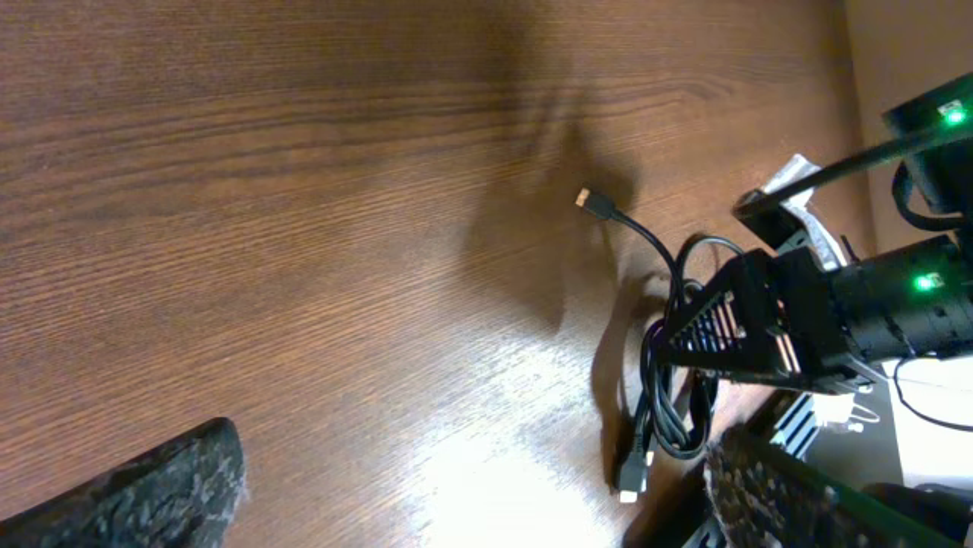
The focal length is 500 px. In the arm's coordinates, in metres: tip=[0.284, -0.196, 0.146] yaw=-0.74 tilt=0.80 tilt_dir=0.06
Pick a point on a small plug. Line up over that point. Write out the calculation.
Small plug: pixel (593, 203)
Where the gripper would land: (279, 371)
Error right in the picture ~ 0.208 m
Error up in the picture ~ 0.107 m
Picture right, in the arm's axes = (cos(yaw), sin(yaw)) = (cos(-0.74), sin(-0.74)) = (0.738, -0.674)
Picture up, in the arm's axes = (-sin(yaw), cos(yaw)) = (0.674, 0.738)
Move = error right * picture right + error up * picture up = 0.208 * (0.738, -0.674) + 0.107 * (0.674, 0.738) = (0.226, -0.061) m
Goal = tip + move = (0.284, -0.196) + (0.226, -0.061) = (0.510, -0.257) m
Distance to move = sqrt(0.226**2 + (-0.061)**2) = 0.234 m
Lined up to begin with (within 0.02 m)? 0.234 >= 0.02, so no
